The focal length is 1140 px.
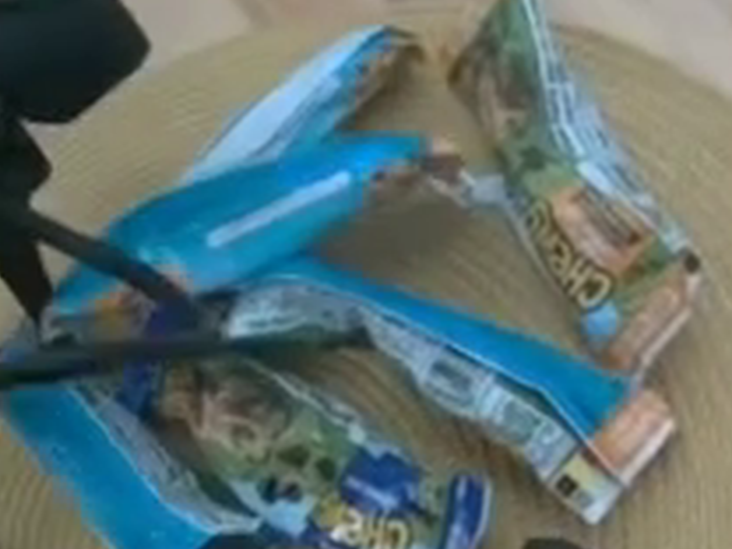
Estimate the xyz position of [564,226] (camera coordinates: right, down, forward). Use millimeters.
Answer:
(52, -12, 309)

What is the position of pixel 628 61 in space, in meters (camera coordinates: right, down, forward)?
(0.078, -0.063, 0.358)

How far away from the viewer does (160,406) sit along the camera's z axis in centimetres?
34.5

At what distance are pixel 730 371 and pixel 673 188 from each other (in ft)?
0.192

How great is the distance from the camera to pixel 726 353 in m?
0.300

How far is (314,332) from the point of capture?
0.330 meters

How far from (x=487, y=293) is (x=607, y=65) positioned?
82 millimetres

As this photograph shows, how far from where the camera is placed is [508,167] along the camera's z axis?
0.331m

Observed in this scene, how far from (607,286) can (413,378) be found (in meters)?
0.055

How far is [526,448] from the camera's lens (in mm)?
287

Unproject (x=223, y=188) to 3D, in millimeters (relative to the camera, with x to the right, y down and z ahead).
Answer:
(-43, -25, 344)

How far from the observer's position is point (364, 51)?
0.382 metres

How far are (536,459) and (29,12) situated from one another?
0.168 m

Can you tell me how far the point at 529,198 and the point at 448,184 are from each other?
4.1 cm

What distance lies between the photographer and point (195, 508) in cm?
32.3

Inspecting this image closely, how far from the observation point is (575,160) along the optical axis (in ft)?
1.044

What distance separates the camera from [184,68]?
43.2 centimetres

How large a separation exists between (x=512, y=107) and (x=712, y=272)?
0.238 ft
